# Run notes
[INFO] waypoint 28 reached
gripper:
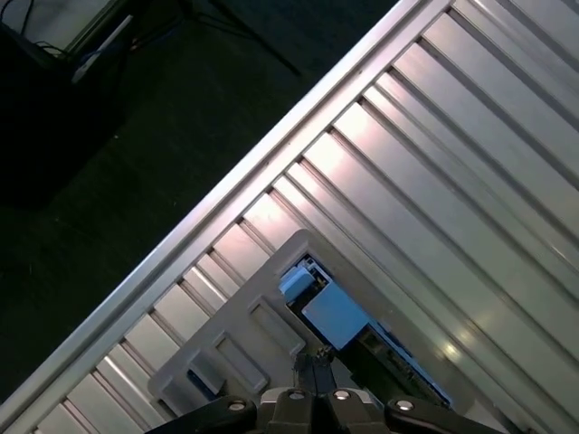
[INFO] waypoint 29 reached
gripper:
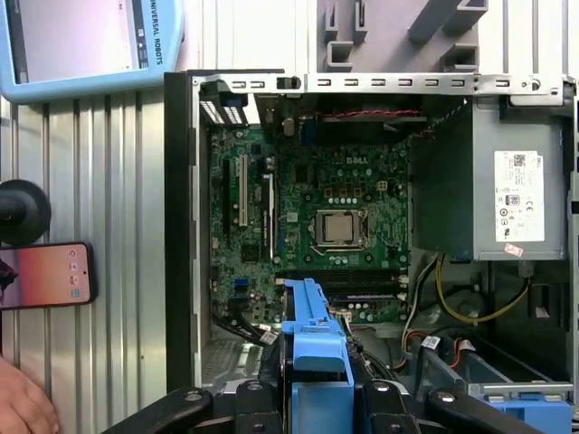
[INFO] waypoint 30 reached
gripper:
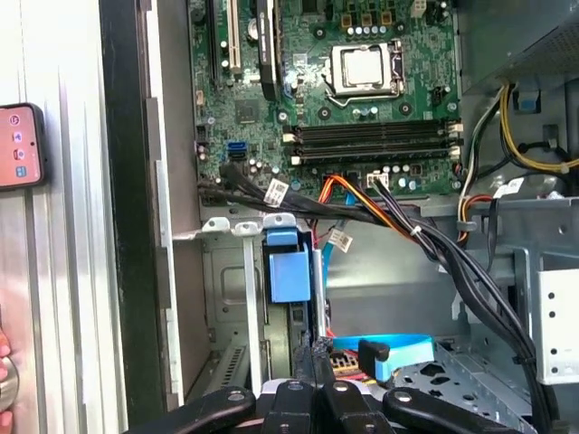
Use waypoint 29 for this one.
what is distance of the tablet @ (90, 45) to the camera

429 mm.

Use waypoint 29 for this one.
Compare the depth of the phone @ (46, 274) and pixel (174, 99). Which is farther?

The phone @ (46, 274).

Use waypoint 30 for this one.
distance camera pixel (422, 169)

333 mm.

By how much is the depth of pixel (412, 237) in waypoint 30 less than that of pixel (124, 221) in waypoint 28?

886 mm.

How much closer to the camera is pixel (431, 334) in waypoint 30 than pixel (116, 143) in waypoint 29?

105 mm.

